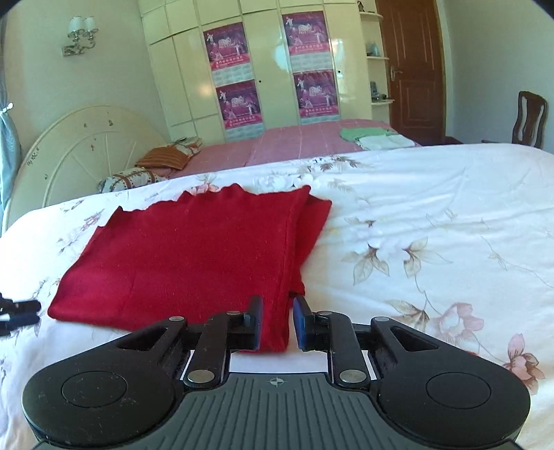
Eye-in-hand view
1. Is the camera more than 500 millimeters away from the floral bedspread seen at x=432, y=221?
No.
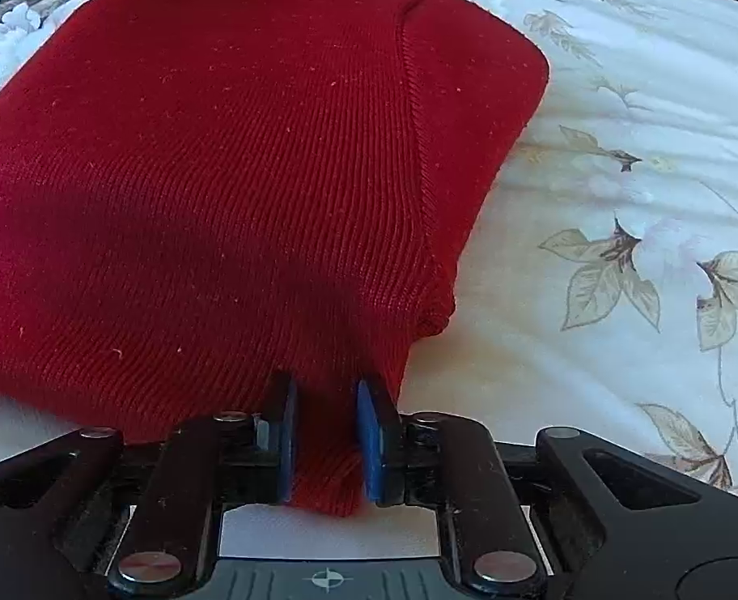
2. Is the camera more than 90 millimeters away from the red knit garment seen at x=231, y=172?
Yes.
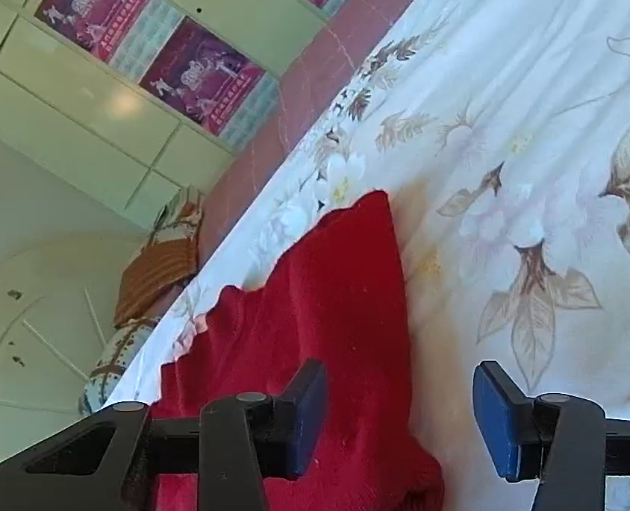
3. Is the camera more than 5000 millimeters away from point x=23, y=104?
No.
